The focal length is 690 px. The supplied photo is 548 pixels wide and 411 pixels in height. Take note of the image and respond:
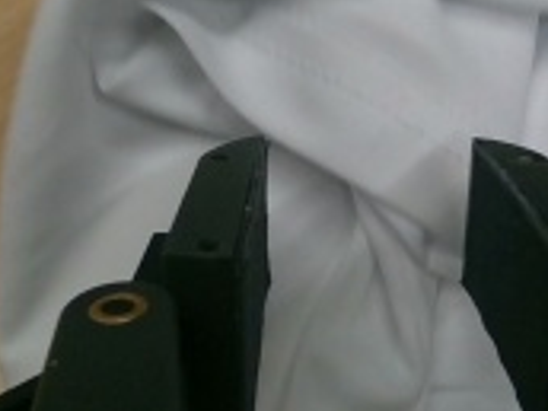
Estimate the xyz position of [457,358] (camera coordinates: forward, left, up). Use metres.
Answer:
(0.098, -0.026, -0.021)

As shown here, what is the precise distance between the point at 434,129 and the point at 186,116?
0.039 metres

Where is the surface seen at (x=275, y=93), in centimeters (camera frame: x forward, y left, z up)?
(10.8, 0.0, 1.8)

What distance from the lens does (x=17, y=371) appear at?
111 millimetres

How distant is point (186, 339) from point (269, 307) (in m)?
0.028

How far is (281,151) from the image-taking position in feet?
0.366

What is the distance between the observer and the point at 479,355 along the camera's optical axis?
3.86 inches

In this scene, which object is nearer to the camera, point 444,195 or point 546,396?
point 546,396

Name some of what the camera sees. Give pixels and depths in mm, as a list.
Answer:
- cloth [383, 71]: 110 mm

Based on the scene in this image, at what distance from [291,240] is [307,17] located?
0.123 ft

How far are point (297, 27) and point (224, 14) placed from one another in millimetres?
12

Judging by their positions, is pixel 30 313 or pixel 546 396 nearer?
pixel 546 396

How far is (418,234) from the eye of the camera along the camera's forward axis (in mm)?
103

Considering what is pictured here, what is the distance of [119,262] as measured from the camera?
10.3 centimetres

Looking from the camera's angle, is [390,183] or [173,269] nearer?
[173,269]

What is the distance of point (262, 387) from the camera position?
0.104 metres

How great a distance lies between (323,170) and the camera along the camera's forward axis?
0.351ft

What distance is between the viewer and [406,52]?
0.366ft
